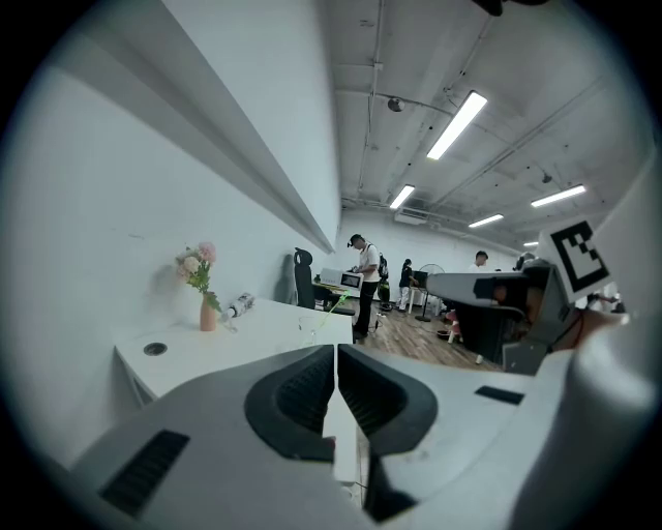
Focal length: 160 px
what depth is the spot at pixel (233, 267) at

approximately 69.7 centimeters

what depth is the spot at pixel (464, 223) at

approximately 437.1 centimeters

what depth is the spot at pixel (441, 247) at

approximately 492.4 centimeters

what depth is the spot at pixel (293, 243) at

approximately 155.7 centimeters

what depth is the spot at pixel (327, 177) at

approximately 194.7 centimeters

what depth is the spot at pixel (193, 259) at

approximately 34.2 centimeters

